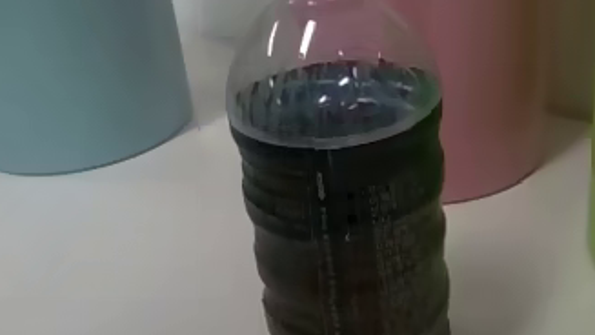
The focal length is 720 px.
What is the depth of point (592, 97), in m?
0.47
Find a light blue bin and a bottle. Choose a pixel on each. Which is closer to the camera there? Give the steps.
Light blue bin: pixel (70, 19), depth: about 41.3 cm
Bottle: pixel (333, 119), depth: about 20.1 cm
Comparison: 20.1 < 41.3
Closer: bottle
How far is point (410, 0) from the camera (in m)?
0.34
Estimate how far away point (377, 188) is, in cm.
21.0
